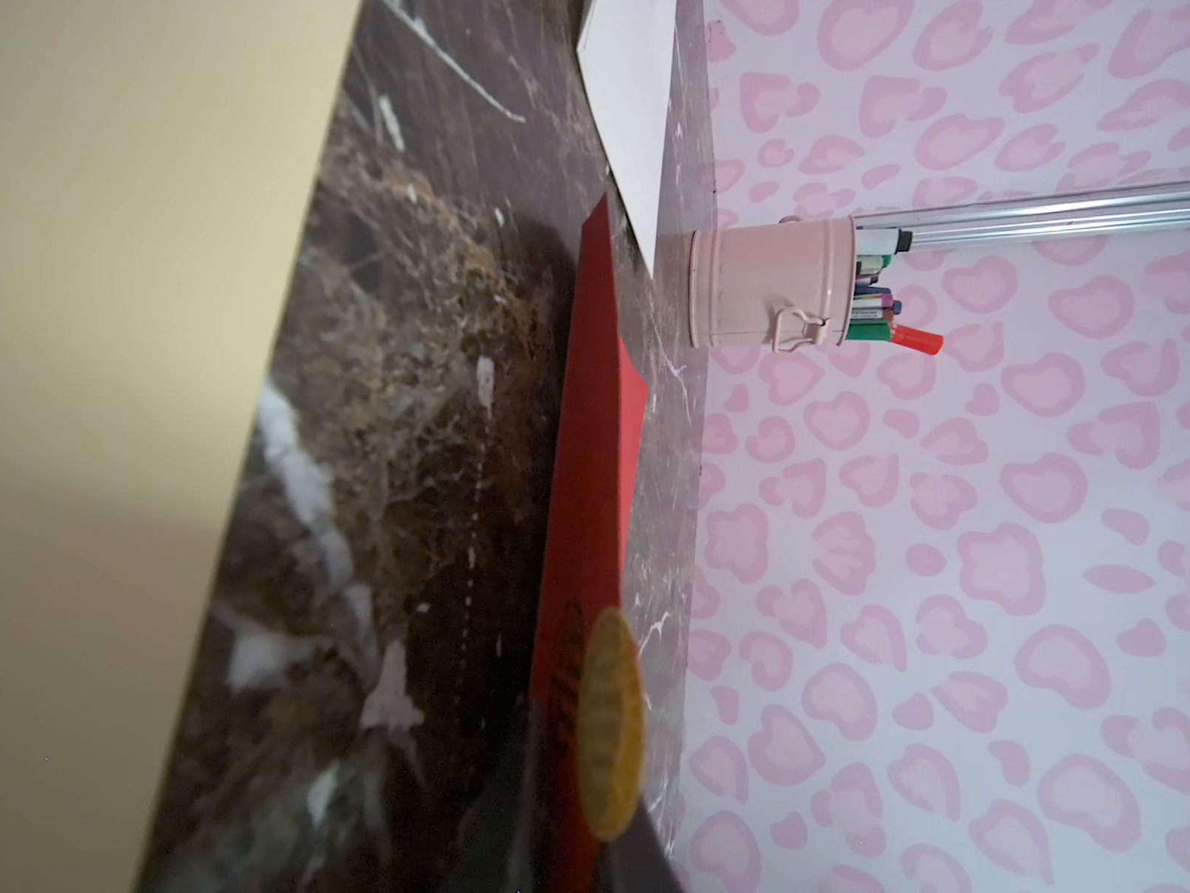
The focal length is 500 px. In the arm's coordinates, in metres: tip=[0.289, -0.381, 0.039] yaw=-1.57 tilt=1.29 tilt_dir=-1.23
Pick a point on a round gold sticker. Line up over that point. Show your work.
Round gold sticker: pixel (608, 718)
Where the gripper would land: (466, 706)
Gap right in the image ≈ -0.021 m, after correcting for the viewing angle (in raw pixels, the point is right of the landing spot)
Gap up in the image ≈ 0.018 m, after correcting for the viewing angle (in raw pixels, the point is below the landing spot)
Image right, in the arm's axes = (cos(yaw), sin(yaw)) = (cos(-1.57), sin(-1.57)) = (0.001, -1.000)
Image up, in the arm's axes = (-sin(yaw), cos(yaw)) = (1.000, 0.001)
Move = gap right × image right + gap up × image up = -0.021 × (0.001, -1.000) + 0.018 × (1.000, 0.001) = (0.018, 0.021) m
New position = tip + move = (0.289, -0.381) + (0.018, 0.021) = (0.307, -0.360) m
Length of the move = √(0.018² + 0.021²) = 0.028 m
Lined up already (within 0.02 m)? 0.028 ≥ 0.02, so no
